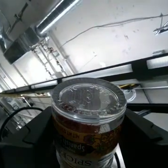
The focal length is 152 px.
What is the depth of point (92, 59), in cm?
223.3
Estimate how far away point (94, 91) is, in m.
0.091
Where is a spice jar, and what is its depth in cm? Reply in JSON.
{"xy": [87, 122], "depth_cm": 7.1}
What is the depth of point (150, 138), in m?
0.061
